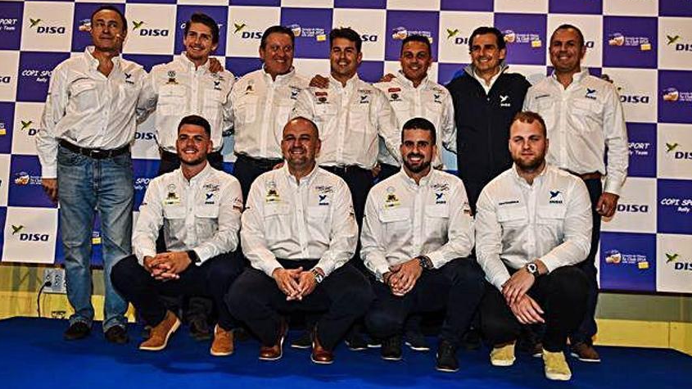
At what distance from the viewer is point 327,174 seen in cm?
397

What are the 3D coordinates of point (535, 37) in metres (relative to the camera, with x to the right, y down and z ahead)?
(1.41, -1.17, 5.00)

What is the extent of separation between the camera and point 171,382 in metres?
2.91

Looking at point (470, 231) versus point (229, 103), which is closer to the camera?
point (470, 231)

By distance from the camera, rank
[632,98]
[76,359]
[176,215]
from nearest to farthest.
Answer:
[76,359], [176,215], [632,98]

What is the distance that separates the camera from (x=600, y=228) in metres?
4.78

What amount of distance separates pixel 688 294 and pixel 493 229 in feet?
6.68

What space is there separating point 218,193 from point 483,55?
1.93 m

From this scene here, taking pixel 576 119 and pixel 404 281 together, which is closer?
pixel 404 281

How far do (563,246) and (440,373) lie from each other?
926mm

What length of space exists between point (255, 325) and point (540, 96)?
2353 millimetres

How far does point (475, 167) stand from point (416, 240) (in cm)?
80

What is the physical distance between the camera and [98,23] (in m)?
4.12

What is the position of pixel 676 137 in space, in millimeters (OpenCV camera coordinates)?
(2385, -408, 4867)

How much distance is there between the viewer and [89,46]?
4.65 m

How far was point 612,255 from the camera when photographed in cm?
487

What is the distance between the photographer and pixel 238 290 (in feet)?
11.3

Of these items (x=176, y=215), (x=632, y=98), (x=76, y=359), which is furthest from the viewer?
(x=632, y=98)

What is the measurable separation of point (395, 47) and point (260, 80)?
1119 millimetres

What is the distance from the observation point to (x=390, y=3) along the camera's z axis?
5073 millimetres

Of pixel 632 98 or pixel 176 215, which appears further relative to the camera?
pixel 632 98

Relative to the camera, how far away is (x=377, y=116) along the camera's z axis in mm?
4451

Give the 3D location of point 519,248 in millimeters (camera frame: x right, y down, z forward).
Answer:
(954, 297, 3698)
